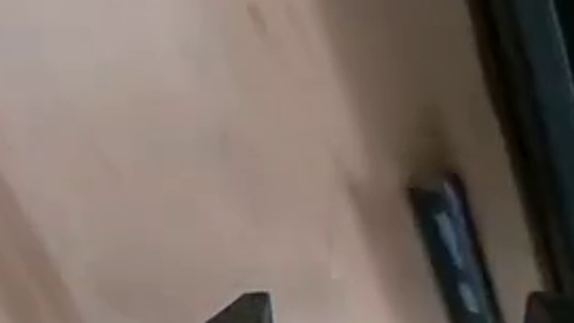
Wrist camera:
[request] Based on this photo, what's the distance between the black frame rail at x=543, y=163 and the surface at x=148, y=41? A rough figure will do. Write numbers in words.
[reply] three inches
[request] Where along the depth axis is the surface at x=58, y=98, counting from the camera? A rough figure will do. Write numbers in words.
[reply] five inches
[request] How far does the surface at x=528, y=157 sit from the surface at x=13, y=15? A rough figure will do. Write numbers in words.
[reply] three inches
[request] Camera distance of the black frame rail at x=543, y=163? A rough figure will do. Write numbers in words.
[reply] four inches
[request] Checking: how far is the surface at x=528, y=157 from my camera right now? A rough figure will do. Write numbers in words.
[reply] five inches
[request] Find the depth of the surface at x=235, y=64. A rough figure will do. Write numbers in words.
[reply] five inches
